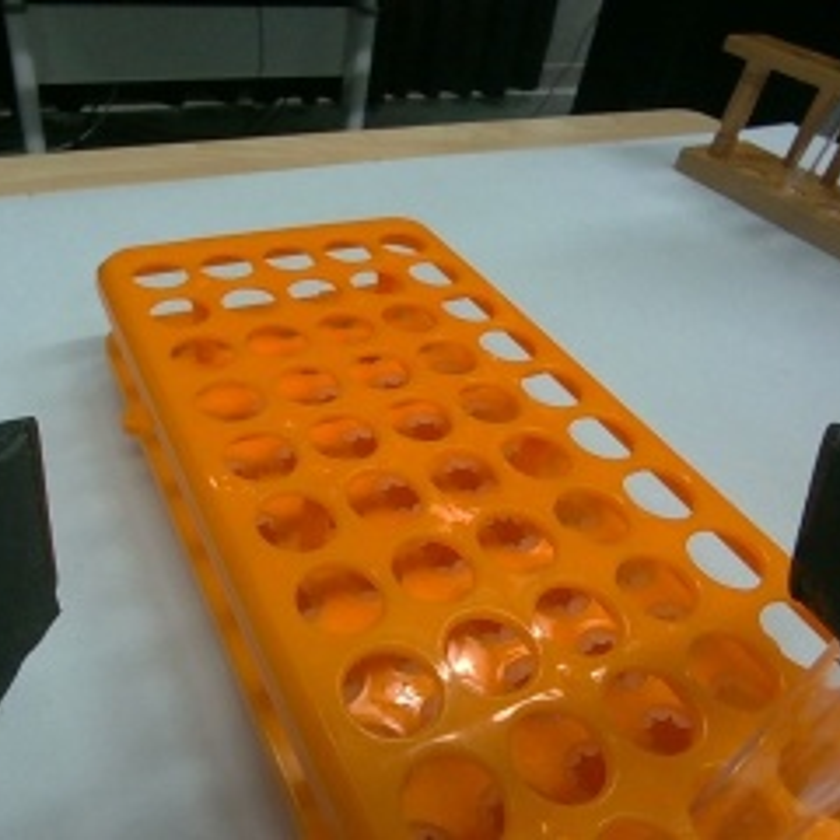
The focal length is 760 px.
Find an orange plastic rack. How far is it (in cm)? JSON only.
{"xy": [495, 593], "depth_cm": 16.2}
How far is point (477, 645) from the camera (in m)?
0.156
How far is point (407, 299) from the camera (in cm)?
24.9
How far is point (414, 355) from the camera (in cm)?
22.5
